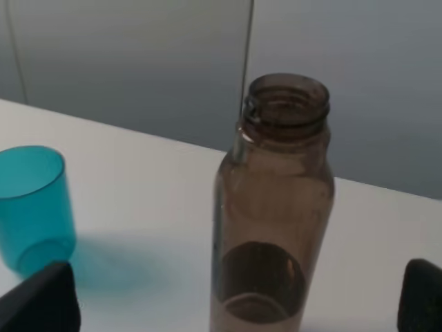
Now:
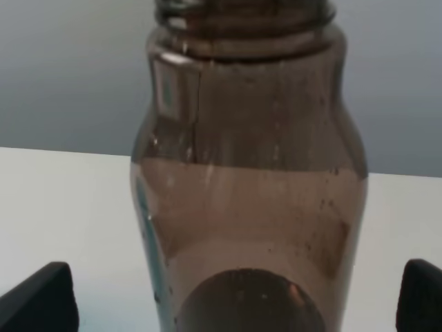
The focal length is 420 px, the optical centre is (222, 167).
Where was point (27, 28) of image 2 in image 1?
[120, 22]
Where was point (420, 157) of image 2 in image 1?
[424, 172]
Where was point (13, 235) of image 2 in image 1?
[100, 185]
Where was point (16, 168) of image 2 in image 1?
[102, 134]
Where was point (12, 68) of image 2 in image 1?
[102, 51]
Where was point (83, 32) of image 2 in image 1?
[164, 31]
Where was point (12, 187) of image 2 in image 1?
[99, 148]
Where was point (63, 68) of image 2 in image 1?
[142, 56]
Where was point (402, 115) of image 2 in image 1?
[415, 136]
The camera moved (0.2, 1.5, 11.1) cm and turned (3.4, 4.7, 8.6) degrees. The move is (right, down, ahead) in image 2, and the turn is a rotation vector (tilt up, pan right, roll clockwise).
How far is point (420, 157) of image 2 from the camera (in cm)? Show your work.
Same point in image 1: (424, 172)
Lens distortion: small
With the camera's turn undone = (424, 172) rotated by (-3.4, -4.7, -8.6) degrees = (384, 170)
Shift in x = 384 − 420 = -36 px
Pixels from centre = 384 − 222 = 162 px
Depth = (focal length × move right − pixels from centre × move ahead) / shift = (420 × 0.2 − 162 × 11.1) / (-36) = (84 − 1798.2) / (-36) = -1714.2 / (-36) = 47.6 cm
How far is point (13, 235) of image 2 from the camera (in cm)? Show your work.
Same point in image 1: (100, 185)
Lens distortion: small
With the camera's turn undone = (100, 185) rotated by (-3.4, -4.7, -8.6) degrees = (67, 232)
Shift in x = 67 − 13 = 54 px
Pixels from centre = 67 − 222 = -155 px
Depth = (focal length × move right − pixels from centre × move ahead) / shift = (420 × 0.2 − (-155) × 11.1) / 54 = (84 − (-1720.5)) / 54 = 1804.5 / 54 = 33.4 cm
